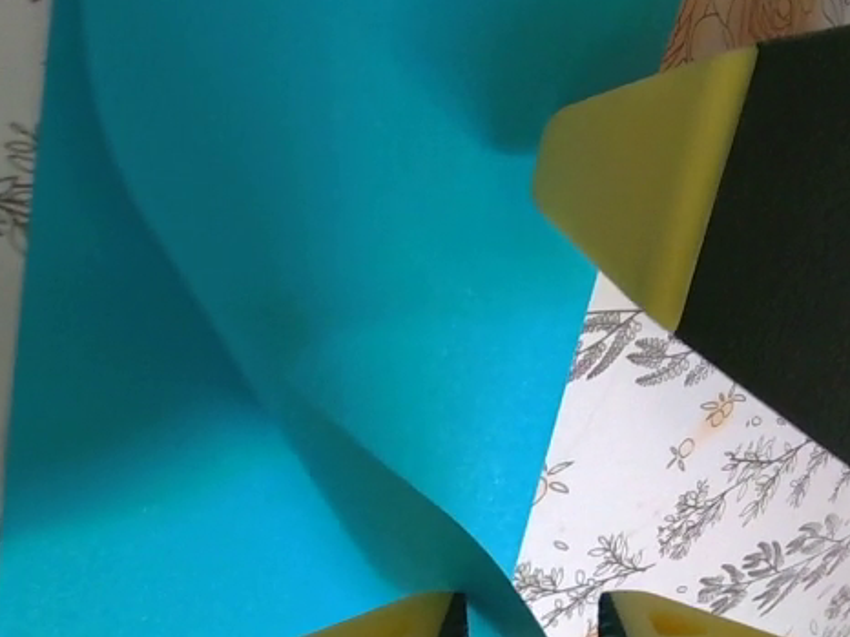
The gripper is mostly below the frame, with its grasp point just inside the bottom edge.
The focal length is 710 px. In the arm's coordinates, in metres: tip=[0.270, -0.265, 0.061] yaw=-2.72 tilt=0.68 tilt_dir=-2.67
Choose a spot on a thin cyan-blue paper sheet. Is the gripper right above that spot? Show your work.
Thin cyan-blue paper sheet: pixel (305, 300)
Going straight down, the gripper lands at: (375, 478)
Offset right in the image ≈ -0.006 m
Offset up in the image ≈ 0.035 m
Image right, in the arm's axes = (cos(yaw), sin(yaw)) = (cos(-2.72), sin(-2.72)) = (-0.912, -0.409)
Image up, in the arm's axes = (-sin(yaw), cos(yaw)) = (0.409, -0.912)
Move = offset right * image right + offset up * image up = -0.006 * (-0.912, -0.409) + 0.035 * (0.409, -0.912) = (0.020, -0.029) m
Target = tip + move = (0.270, -0.265) + (0.020, -0.029) = (0.290, -0.294) m
Length of the move = sqrt(0.020^2 + (-0.029)^2) = 0.035 m
Lined up (within 0.02 m)? 0.035 >= 0.02, so no
